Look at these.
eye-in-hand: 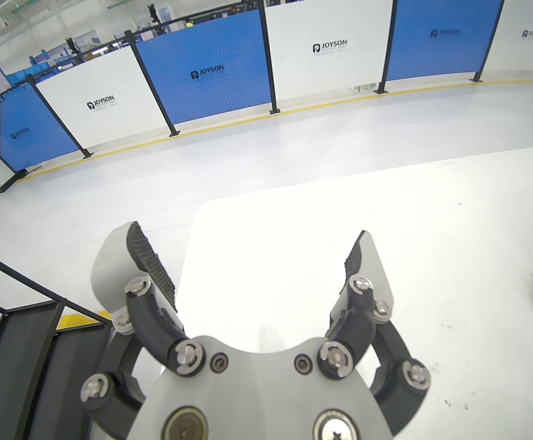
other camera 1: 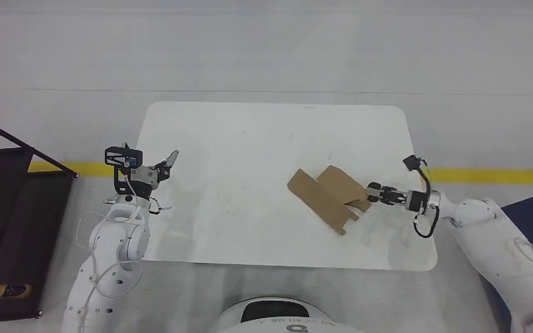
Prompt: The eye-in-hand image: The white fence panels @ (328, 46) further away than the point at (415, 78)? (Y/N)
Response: N.

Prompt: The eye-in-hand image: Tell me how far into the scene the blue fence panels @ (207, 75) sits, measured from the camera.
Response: About 7.4 ft.

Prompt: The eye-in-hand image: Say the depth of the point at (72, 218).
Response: It's roughly 6.2 ft from the lens.

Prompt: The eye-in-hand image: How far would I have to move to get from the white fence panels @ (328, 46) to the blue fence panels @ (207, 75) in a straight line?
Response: Best guess: 4.7 ft.

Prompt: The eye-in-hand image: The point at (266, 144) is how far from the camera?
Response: The point at (266, 144) sits about 7.1 ft away.

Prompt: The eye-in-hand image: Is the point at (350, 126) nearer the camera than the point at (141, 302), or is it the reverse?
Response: Looks like the point at (141, 302).

